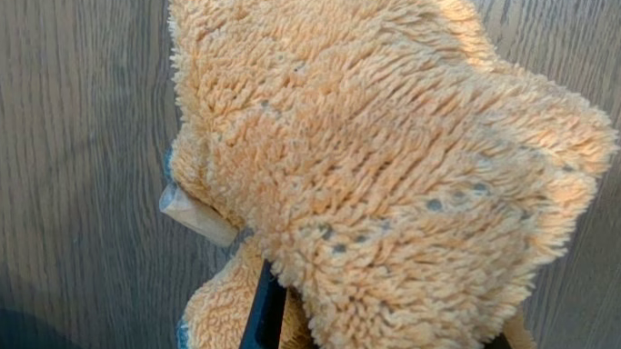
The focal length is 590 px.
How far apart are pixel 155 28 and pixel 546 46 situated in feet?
0.866

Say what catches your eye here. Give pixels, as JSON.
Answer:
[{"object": "orange fuzzy cloth", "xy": [376, 143]}]

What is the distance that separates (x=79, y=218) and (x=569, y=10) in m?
0.384

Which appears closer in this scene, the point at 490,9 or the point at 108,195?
the point at 490,9

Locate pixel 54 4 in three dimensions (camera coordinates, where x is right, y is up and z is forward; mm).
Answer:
(-172, 114, 391)

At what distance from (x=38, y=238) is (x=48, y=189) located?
4.6cm

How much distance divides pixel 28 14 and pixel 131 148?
0.112 meters

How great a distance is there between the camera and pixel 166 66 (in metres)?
0.405

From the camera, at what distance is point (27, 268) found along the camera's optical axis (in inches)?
18.44

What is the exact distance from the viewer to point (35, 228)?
17.89 inches

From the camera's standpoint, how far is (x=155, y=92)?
412 millimetres

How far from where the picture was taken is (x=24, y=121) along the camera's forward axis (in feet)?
1.383

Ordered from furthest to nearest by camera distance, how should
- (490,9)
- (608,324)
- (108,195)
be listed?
1. (608,324)
2. (108,195)
3. (490,9)

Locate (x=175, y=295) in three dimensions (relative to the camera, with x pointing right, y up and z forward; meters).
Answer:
(-0.112, -0.099, 0.474)

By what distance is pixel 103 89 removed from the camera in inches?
16.21

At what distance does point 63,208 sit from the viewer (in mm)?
448

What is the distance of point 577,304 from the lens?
18.95 inches
